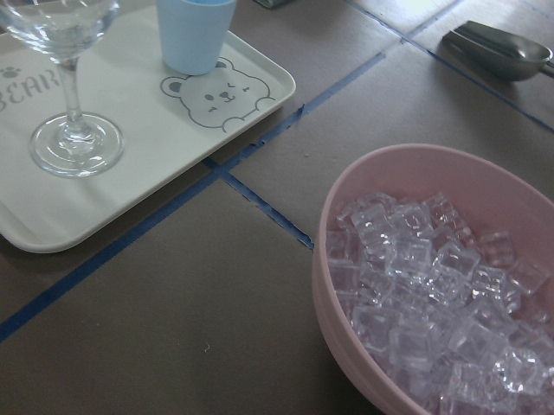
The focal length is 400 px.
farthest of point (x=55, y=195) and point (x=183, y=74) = point (x=183, y=74)
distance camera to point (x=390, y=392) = 0.18m
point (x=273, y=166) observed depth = 0.37m
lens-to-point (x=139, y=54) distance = 0.41m
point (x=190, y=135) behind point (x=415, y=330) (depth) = 0.14m
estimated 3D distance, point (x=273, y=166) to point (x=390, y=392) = 0.23m
